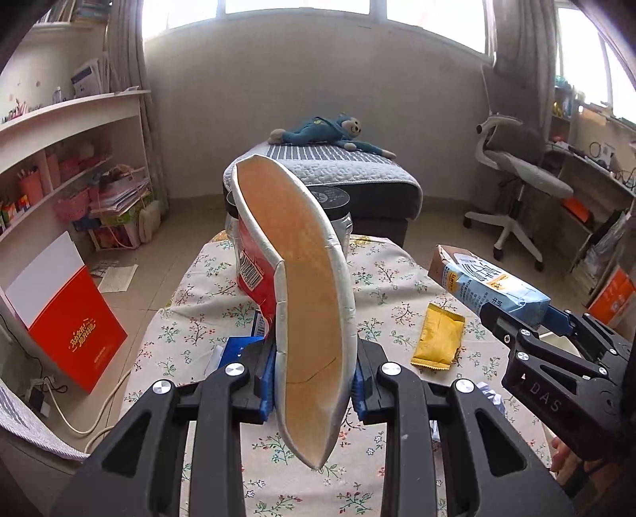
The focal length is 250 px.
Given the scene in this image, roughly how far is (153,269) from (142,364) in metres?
0.721

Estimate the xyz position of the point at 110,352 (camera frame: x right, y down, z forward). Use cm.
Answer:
(-60.9, 26.8, 51.1)

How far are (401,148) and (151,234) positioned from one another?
1.369m

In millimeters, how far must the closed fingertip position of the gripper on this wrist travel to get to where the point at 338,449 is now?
199

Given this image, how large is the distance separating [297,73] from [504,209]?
1.407 metres

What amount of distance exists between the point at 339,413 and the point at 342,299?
46mm

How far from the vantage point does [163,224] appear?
1.149m

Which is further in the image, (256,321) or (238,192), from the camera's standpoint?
(256,321)

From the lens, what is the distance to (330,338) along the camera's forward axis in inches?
3.56

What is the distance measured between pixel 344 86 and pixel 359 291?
1049mm

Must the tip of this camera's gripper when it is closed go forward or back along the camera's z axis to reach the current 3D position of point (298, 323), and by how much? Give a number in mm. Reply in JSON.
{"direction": "back", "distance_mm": 37}

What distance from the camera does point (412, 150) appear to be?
3.811ft

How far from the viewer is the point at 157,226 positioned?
1083 mm

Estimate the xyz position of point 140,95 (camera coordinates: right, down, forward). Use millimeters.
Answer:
(-823, -798, 736)

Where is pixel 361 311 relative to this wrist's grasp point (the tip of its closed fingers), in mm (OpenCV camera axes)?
(79, 43, 261)

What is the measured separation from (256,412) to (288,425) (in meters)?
0.032

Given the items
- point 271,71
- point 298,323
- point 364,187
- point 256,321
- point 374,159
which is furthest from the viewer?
point 271,71

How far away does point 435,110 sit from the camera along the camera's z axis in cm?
101.4

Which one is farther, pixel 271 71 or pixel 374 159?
pixel 271 71

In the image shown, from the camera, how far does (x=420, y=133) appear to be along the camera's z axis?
110.2cm

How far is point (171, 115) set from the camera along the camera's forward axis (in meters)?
0.934

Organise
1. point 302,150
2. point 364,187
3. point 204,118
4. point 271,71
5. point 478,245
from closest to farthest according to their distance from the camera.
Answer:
point 364,187 → point 302,150 → point 271,71 → point 204,118 → point 478,245

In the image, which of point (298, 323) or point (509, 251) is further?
point (509, 251)

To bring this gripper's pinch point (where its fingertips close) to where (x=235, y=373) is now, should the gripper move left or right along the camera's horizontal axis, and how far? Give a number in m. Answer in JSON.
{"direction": "left", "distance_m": 0.026}

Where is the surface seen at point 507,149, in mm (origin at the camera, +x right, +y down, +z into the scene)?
(1052, -614, 902)

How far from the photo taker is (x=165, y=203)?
1150mm

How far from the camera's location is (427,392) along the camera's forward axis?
0.222 feet
